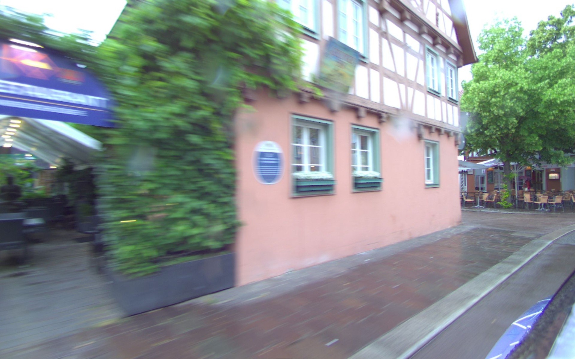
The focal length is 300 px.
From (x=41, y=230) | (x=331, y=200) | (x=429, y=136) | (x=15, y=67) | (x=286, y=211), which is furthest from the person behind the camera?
(x=429, y=136)

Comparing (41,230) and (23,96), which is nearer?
(23,96)

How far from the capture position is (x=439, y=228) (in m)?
8.60

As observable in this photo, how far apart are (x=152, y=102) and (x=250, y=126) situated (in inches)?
51.7

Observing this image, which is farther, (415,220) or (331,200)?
(415,220)

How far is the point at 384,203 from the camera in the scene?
21.8ft

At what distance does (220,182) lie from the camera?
160 inches

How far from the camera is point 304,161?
5229mm

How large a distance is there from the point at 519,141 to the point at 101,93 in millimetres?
20057

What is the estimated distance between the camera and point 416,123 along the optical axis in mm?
7567

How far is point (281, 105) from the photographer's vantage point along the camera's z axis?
469cm

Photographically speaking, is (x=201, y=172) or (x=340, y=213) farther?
(x=340, y=213)

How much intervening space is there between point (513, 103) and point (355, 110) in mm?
11980

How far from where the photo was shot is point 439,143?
888 centimetres

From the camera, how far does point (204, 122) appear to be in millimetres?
3928

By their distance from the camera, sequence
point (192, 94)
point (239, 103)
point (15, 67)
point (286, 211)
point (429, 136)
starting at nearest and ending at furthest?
point (15, 67), point (192, 94), point (239, 103), point (286, 211), point (429, 136)

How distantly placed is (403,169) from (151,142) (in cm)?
588

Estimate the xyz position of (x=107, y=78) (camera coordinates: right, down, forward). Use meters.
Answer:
(-1.90, -1.02, 3.22)

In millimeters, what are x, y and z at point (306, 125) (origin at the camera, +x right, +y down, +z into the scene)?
(418, -876, 5347)

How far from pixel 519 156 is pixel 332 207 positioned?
1615 cm

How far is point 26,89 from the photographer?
106 inches

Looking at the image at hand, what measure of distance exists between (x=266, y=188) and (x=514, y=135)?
17.4 metres

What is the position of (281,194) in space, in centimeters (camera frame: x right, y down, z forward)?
(-4, 28, 466)
